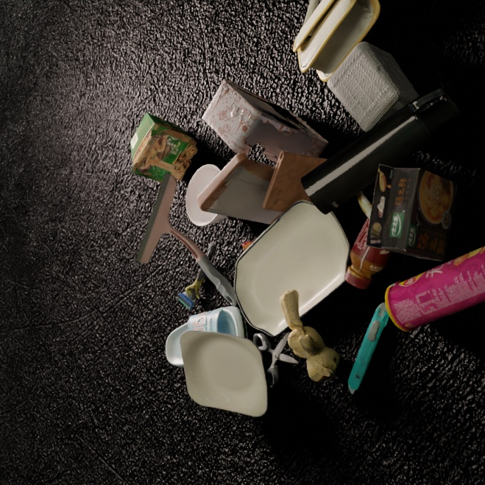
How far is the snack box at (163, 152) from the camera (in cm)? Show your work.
Edges: (132, 137), (189, 166)
Actual size across the line of sight ~ 13.4 cm
Apparent size = sqrt((189 - 132)**2 + (166 - 137)**2) = 64 px
Focal length ~ 680 px
Distance = focal length * actual size / apparent size = 680 * 13.4 / 64 = 142.4 cm
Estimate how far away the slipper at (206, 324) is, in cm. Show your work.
Edges: (165, 351), (241, 315)
Actual size across the line of sight ~ 16.0 cm
Apparent size = sqrt((241 - 165)**2 + (351 - 315)**2) = 84 px
Distance = focal length * actual size / apparent size = 680 * 16.0 / 84 = 129.5 cm
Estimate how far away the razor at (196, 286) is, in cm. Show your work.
Edges: (217, 245), (180, 303)
Actual size across the line of sight ~ 13.6 cm
Apparent size = sqrt((217 - 180)**2 + (303 - 245)**2) = 69 px
Distance = focal length * actual size / apparent size = 680 * 13.6 / 69 = 134.0 cm
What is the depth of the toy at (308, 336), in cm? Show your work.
Edges: (281, 297), (332, 376)
Actual size across the line of sight ~ 14.9 cm
Apparent size = sqrt((332 - 281)**2 + (376 - 297)**2) = 94 px
Distance = focal length * actual size / apparent size = 680 * 14.9 / 94 = 107.8 cm
